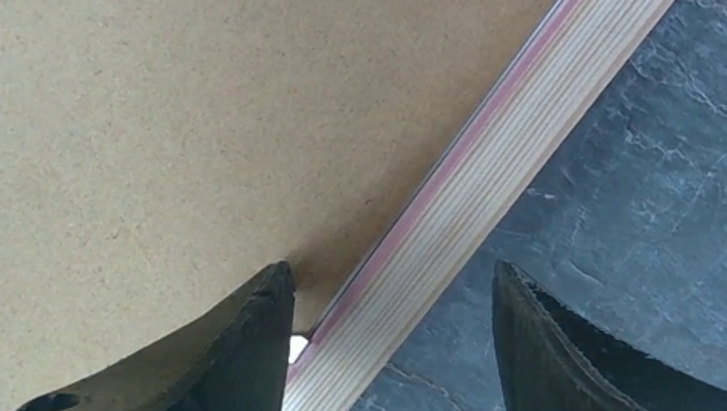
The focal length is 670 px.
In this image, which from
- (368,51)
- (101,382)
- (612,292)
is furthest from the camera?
(612,292)

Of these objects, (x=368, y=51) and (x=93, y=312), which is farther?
(x=93, y=312)

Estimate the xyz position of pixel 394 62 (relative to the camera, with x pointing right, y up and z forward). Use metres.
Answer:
(0.007, 0.031, 0.145)

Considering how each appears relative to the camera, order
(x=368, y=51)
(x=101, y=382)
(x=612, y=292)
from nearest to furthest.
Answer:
(x=101, y=382)
(x=368, y=51)
(x=612, y=292)

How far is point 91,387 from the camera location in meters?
0.083

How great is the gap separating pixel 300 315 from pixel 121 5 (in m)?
0.082

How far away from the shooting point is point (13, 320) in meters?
0.167

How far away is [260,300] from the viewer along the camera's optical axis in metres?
0.118

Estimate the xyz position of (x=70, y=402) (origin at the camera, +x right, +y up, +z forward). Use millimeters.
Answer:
(-32, -22, 76)

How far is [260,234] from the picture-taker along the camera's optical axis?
0.157m

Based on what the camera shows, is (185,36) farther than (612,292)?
No

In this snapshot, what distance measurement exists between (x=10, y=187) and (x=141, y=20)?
0.158 feet

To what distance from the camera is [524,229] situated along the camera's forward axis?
0.162m

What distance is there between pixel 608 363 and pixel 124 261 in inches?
4.57

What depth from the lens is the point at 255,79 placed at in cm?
14.6

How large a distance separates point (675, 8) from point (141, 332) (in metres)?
0.148

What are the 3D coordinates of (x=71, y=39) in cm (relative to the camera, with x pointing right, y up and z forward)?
(-6.3, 3.6, 14.7)

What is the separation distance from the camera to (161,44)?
145mm

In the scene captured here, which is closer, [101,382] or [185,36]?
[101,382]

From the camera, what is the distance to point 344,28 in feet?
0.470

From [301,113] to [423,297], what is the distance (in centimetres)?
5.0

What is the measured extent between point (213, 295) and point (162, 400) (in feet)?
0.294

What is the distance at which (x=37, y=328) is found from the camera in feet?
0.551
